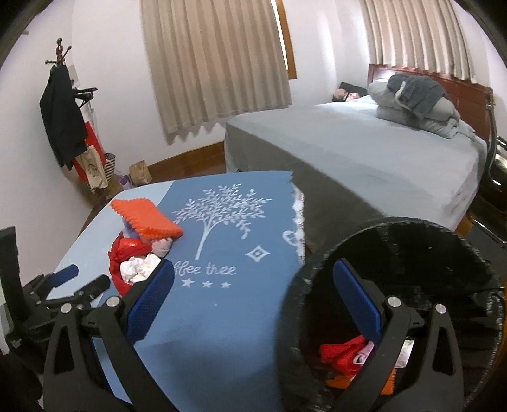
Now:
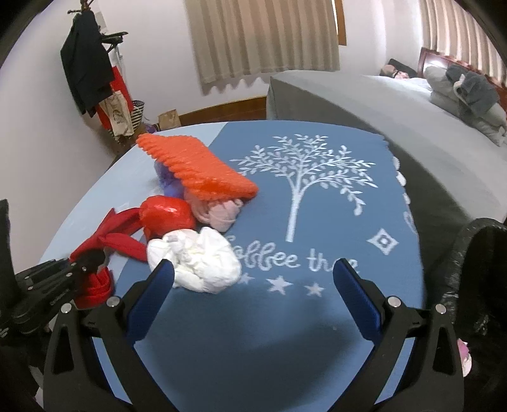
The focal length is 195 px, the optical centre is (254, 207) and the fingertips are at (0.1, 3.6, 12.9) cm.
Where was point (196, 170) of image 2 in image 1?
[141, 222]
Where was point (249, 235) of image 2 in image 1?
[176, 258]
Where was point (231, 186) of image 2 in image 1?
[160, 230]
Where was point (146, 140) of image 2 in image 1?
[116, 204]
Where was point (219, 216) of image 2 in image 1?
[157, 247]
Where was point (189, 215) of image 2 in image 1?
[142, 247]
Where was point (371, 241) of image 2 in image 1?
[248, 254]
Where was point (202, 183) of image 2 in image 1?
[144, 230]
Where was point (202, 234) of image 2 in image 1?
[147, 257]
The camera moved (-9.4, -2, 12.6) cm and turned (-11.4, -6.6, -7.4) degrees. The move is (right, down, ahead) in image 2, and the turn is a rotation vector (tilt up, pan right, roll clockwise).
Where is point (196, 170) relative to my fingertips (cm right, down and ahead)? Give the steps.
Match in image 1: (141, 222)
Lens distortion: too large to triangulate
Depth by eye: about 16.2 cm
Right of the camera: about -5.1 cm
Down from the camera: about -3.3 cm
From the fingertips = (right, down, depth) - fingertips = (-5.1, -3.3, 16.2) - (0.1, 3.6, 12.9) = (-5.2, -6.9, 3.3) cm
Between the fingers? no
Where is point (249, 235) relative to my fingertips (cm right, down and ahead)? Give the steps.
Match in image 1: (176, 258)
Lens distortion: too large to triangulate
Depth by eye: about 18.9 cm
Right of the camera = (x - centre x) * depth / focal length = (249 - 254) * 18.9 / 195 = -0.5 cm
Down from the camera = (y - centre y) * depth / focal length = (235 - 207) * 18.9 / 195 = 2.7 cm
From the fingertips = (right, down, depth) - fingertips = (-0.5, 2.7, 18.9) - (0.1, 3.6, 12.9) = (-0.6, -0.9, 6.0) cm
Between the fingers? no
